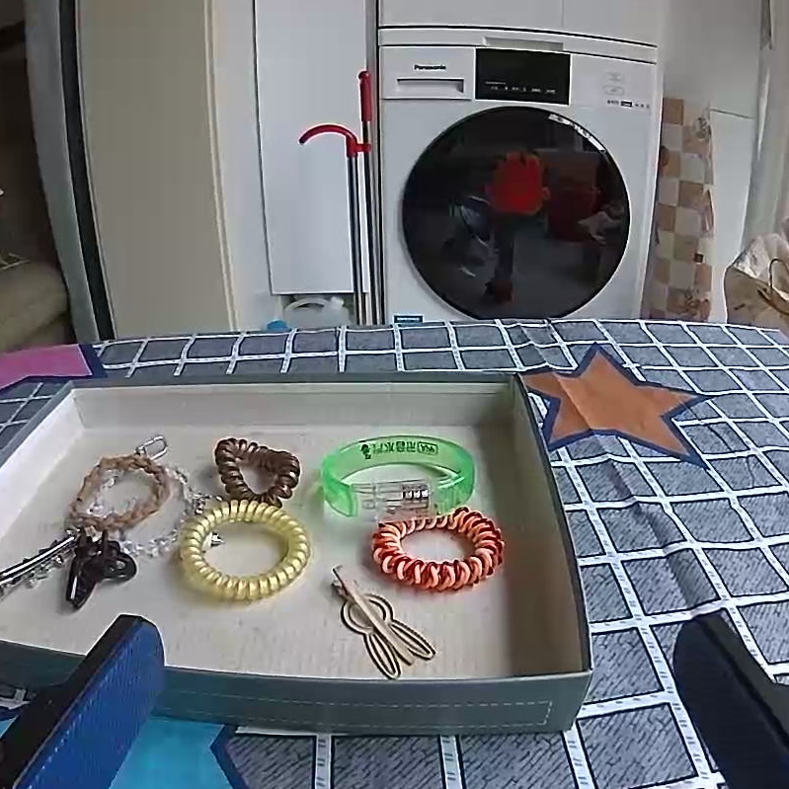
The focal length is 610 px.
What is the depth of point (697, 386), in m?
0.413
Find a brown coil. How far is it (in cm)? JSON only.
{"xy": [232, 453], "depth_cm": 30.5}
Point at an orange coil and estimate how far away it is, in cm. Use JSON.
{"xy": [430, 574], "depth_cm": 24.5}
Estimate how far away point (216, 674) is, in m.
0.175
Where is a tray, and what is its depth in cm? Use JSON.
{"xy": [495, 689], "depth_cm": 17.8}
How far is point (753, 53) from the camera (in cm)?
110.9
